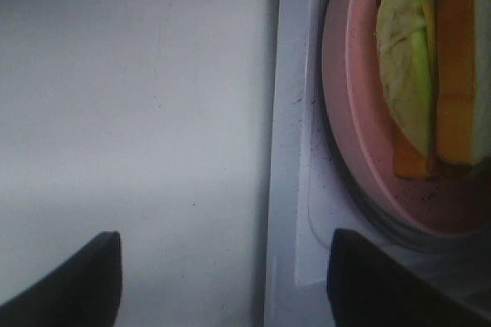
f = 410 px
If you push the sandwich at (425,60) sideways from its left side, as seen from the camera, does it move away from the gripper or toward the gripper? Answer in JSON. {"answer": "away from the gripper"}
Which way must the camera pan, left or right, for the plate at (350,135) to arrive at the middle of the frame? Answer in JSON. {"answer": "right"}
